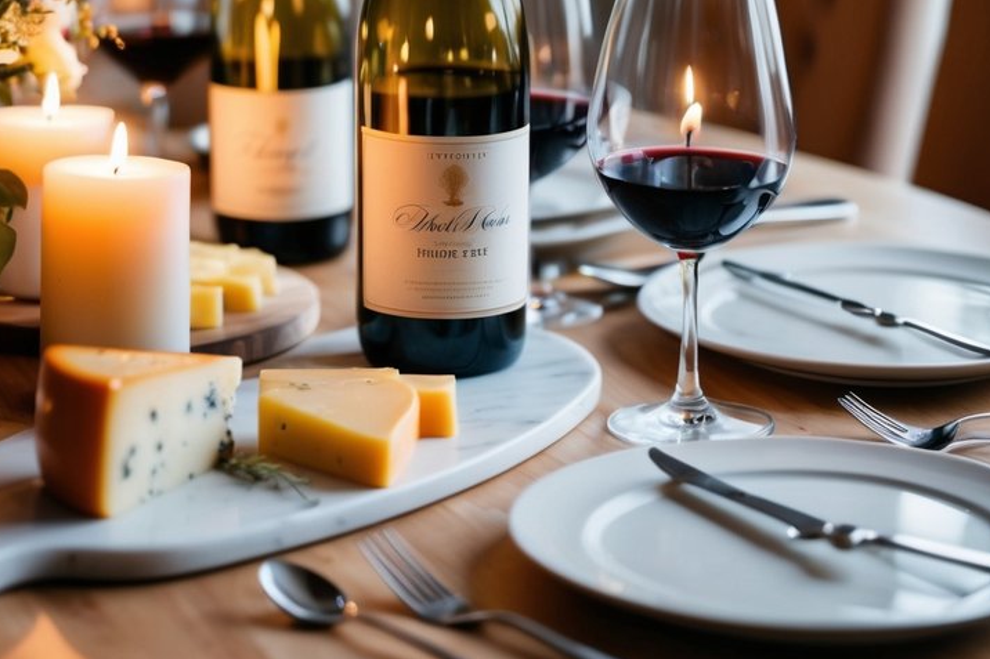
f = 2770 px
The estimate for the length of the lit candle at (116, 252) is 0.097 metres.
Measured across, the lit candle at (116, 252) comes to 0.064 metres.
From the image, the width of the blue cheese wedge at (129, 423) is estimated at 0.082 metres.
The lit candle at (116, 252) lies at roughly 1.191 metres from the camera.
In camera coordinates, the wine bottle at (444, 93) has a depth of 1.335 metres.
